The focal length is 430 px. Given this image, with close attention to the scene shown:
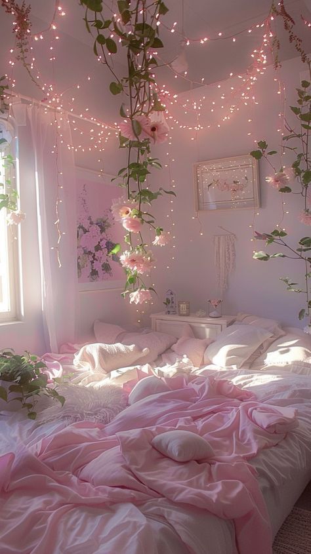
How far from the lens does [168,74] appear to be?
383 cm

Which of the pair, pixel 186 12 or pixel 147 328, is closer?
pixel 186 12

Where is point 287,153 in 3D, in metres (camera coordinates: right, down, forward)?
(1.04, -0.97, 3.41)

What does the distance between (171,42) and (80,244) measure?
5.70ft

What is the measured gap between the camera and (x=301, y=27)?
124 inches

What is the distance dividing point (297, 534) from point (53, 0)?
10.9 ft

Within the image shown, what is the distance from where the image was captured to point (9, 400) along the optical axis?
1949mm

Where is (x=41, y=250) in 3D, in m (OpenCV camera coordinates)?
(-0.80, -0.18, 3.05)

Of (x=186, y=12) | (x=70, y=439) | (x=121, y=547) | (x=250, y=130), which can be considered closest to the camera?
(x=121, y=547)

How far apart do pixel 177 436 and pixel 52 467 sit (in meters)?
0.41

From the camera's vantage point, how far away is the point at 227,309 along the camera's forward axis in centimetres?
376

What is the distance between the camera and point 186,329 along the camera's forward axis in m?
3.44

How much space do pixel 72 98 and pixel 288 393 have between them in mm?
2731

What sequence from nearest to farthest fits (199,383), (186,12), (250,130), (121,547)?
1. (121,547)
2. (199,383)
3. (186,12)
4. (250,130)

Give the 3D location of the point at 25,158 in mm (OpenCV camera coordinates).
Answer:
(-896, -821, 3008)

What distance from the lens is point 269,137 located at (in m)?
3.49

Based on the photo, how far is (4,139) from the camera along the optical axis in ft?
9.04

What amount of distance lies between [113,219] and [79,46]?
4.60ft

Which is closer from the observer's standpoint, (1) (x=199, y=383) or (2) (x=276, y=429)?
(2) (x=276, y=429)

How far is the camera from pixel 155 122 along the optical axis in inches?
38.6

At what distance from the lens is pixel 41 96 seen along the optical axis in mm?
3170

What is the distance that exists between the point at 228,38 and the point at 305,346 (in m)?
2.36

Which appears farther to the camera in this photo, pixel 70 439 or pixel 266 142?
pixel 266 142
